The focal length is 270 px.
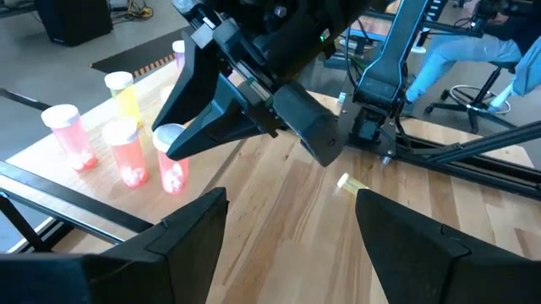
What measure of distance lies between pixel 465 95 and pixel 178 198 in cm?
289.7

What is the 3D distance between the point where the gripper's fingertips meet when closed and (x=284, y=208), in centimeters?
33.5

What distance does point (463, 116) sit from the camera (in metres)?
2.284

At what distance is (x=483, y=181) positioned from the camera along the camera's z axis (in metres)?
0.514

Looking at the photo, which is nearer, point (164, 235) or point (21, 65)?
point (164, 235)

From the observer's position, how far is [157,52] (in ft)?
9.077

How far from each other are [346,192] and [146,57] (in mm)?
2789

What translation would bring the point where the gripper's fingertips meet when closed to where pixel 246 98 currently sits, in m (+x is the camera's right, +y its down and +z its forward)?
(-0.027, -0.055, 0.068)

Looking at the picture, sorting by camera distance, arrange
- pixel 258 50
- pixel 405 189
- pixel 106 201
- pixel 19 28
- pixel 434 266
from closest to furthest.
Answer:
pixel 434 266
pixel 258 50
pixel 106 201
pixel 405 189
pixel 19 28

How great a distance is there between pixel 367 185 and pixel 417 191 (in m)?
0.091

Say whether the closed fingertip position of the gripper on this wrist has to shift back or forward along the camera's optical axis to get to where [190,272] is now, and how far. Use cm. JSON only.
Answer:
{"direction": "back", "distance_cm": 4.1}

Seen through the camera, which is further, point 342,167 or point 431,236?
point 342,167

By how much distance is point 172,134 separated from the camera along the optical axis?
20.8cm

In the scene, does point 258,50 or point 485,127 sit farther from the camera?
point 485,127

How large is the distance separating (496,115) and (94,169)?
300.7 centimetres

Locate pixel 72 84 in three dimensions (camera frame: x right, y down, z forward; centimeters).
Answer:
(-161.9, -56.2, 219.5)

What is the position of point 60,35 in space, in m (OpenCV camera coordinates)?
(-2.059, -1.160, 2.633)

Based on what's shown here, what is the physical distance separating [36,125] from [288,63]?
2.249 meters

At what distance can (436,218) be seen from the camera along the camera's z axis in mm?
448

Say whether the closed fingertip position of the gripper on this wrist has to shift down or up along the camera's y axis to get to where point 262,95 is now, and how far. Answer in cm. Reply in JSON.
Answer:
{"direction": "up", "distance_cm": 5.8}

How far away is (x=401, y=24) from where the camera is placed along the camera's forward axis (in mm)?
444

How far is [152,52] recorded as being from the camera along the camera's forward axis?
275.7cm

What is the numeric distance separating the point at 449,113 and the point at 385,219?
8.738ft

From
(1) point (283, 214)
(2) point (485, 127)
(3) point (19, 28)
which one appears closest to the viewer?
(1) point (283, 214)

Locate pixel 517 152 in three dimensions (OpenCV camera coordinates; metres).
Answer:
(0.537, -0.004, 0.593)

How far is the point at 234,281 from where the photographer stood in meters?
0.344

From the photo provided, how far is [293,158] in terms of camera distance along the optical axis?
52.8 cm
